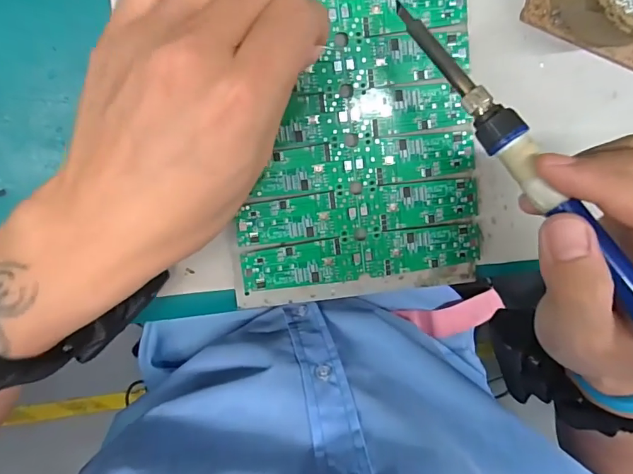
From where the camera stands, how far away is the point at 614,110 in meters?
0.278

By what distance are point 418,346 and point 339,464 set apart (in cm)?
12.6

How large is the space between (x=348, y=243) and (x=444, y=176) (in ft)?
0.236

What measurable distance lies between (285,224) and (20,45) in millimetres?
194

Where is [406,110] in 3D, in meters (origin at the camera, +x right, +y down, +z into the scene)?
(0.054, -0.076, 0.260)

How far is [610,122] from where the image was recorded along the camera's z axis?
0.280 metres

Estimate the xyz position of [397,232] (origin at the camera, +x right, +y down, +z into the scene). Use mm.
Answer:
(51, -4, 280)

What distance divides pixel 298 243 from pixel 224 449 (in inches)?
5.40

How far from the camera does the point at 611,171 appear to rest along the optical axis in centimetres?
16.6

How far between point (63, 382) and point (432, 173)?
1.180 metres

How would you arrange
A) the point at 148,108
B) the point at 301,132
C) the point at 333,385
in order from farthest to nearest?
the point at 333,385
the point at 301,132
the point at 148,108

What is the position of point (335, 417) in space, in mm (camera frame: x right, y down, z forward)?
(14, 122, 322)

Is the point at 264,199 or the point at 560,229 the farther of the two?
the point at 264,199

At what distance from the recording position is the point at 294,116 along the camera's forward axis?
0.256 m

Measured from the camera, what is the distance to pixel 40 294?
0.176 metres

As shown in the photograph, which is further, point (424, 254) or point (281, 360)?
point (281, 360)

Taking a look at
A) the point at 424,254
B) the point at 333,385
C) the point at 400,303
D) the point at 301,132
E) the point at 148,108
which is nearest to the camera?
the point at 148,108

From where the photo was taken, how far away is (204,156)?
0.519ft

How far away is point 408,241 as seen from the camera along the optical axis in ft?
0.924

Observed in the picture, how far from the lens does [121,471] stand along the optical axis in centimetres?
27.9

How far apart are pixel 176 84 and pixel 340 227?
0.488 ft

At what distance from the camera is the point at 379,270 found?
0.285 metres
